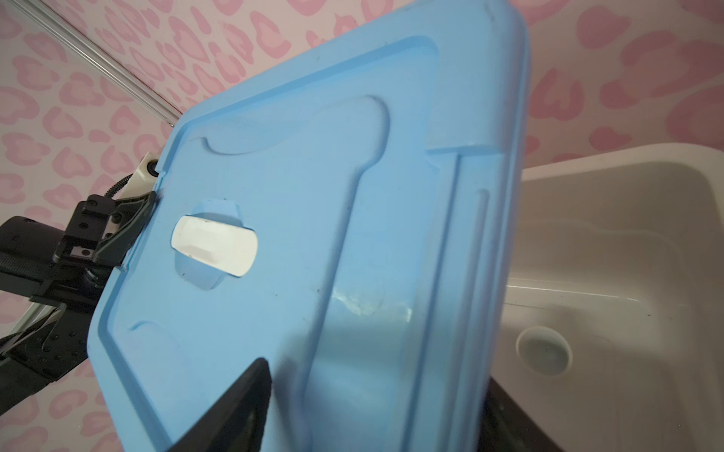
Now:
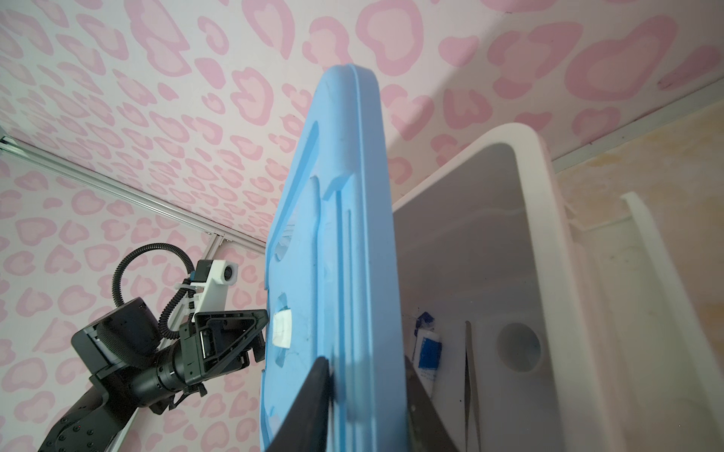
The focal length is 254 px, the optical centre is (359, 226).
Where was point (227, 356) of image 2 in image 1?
moved
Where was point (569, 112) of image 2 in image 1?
[647, 143]
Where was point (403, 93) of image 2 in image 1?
hidden
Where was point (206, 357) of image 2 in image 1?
moved
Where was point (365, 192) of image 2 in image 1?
moved
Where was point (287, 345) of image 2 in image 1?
moved
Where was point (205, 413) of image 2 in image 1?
hidden
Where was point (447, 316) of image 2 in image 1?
hidden
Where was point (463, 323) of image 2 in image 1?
hidden
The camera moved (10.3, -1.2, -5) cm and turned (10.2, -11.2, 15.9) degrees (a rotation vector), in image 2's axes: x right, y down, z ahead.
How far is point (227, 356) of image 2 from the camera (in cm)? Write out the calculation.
Match in image 1: it moved, so can't triangulate
Depth by eye ≈ 28.2 cm
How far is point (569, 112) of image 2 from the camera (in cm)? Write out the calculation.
Match in image 1: (647, 143)
Lens distortion: small
Without the rotation = (647, 143) rotated by (-10.2, 11.2, -15.9) degrees = (721, 79)
Disparity in x = 721 - 569 = 152 px
Pixels from centre = 721 - 359 = 362 px
Depth = (focal length * move right - pixels from centre * move ahead) / disparity = (254 * 10.3 - 362 * (-5)) / 152 = (2616.2 - (-1810)) / 152 = 4426.2 / 152 = 29.1 cm
